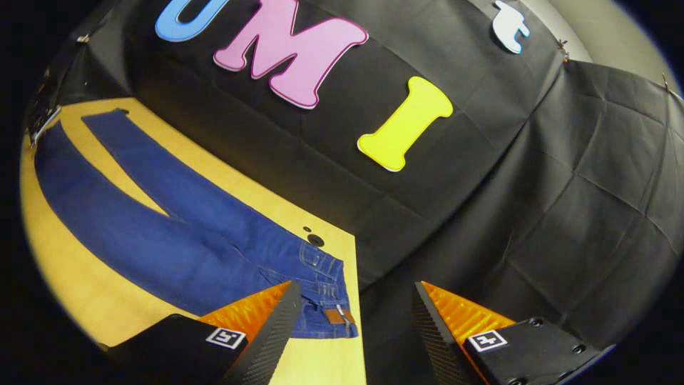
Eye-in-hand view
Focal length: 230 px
**So how far is pixel [384, 193] from pixel [451, 331]? [millimeters] Digits only.**
622

**Camera-to-pixel [464, 28] range? [millimeters] Digits only.**
431

**Give the depth of pixel [165, 197] relative to the camera. [millimeters] Digits only.**
377

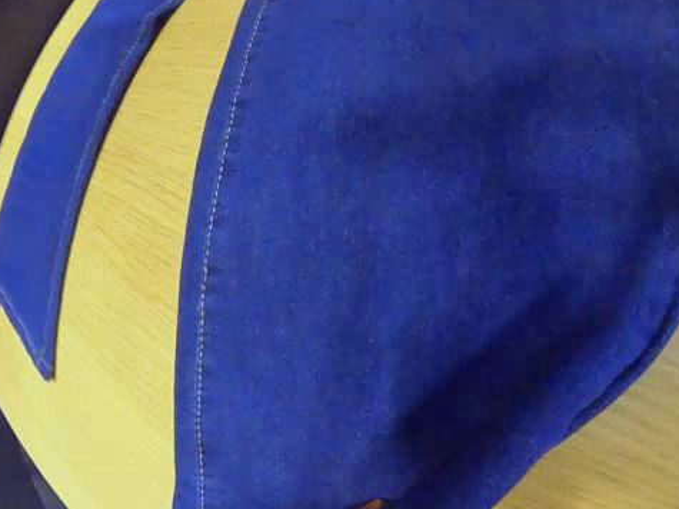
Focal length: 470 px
**So how far is pixel [326, 320] from pixel [95, 471]? [millimeters] Digits only.**
238

**Camera-to-pixel [95, 471] range? [millimeters] Digits only.**
246

**Give the depth of pixel [422, 469] relative to the camera. [millimeters] Digits only.**
120

